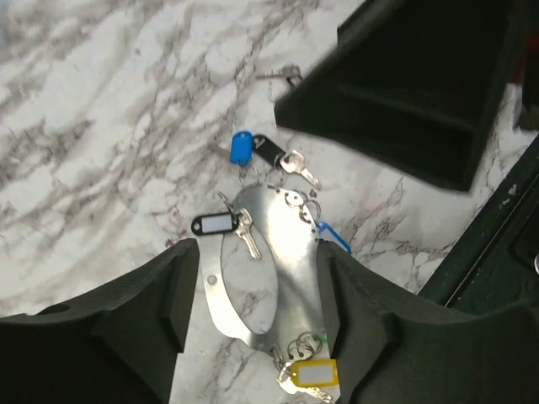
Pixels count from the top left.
Question: Sideways, where's the blue-tag key at (241, 147) compared to the fingertips?
Answer: 25 millimetres to the left

Question: Estimate the distance from the fingertips to the black-tag key at (215, 225).
Answer: 187 millimetres

Question: how much further forward from the fingertips to the blue-tag key at (241, 147)
Answer: 187 millimetres

